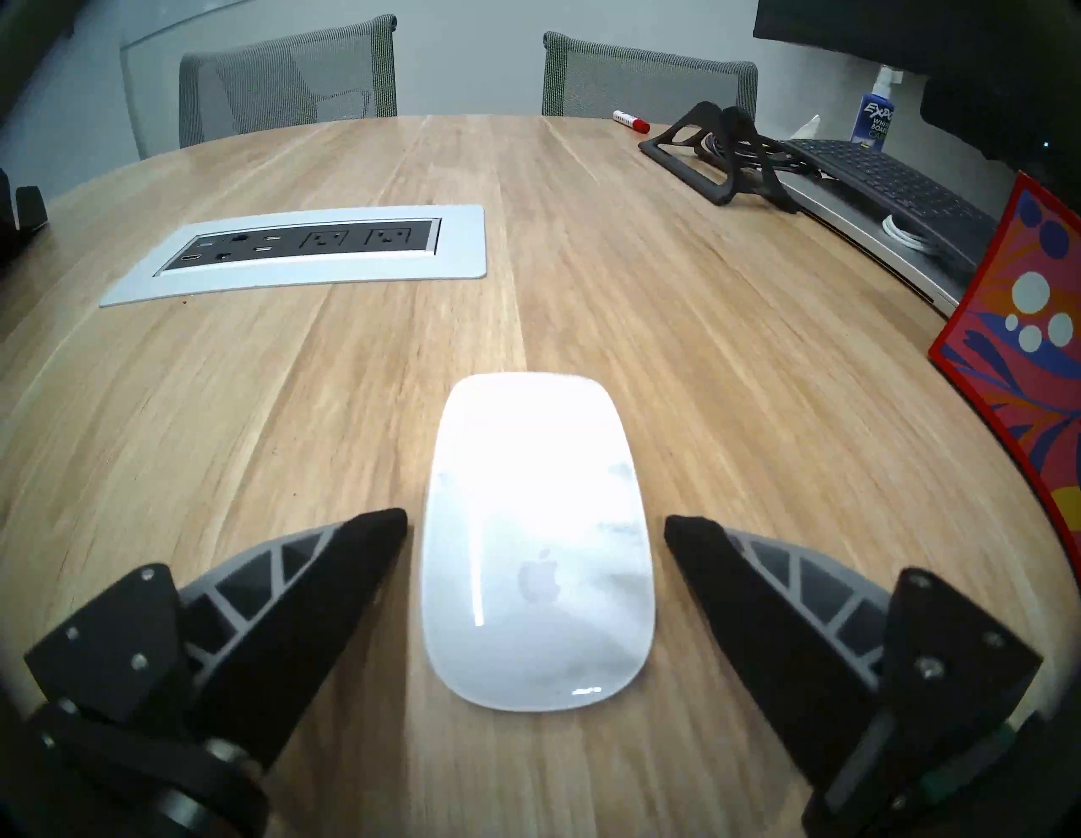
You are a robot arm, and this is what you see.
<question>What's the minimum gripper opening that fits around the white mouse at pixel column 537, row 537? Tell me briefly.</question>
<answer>Width-wise, the white mouse at pixel column 537, row 537 comes in at 5.8 cm.</answer>
